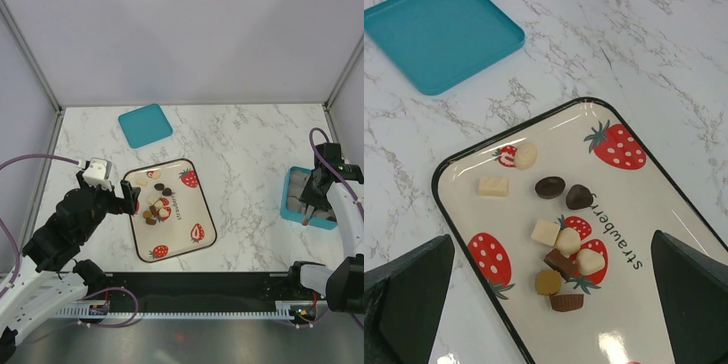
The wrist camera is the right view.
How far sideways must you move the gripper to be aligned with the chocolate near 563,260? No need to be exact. My estimate is 11 mm right.
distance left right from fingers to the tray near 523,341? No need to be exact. Roughly 31 mm left for the tray near 523,341.
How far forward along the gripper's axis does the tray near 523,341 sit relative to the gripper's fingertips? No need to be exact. 36 mm along the approach axis.
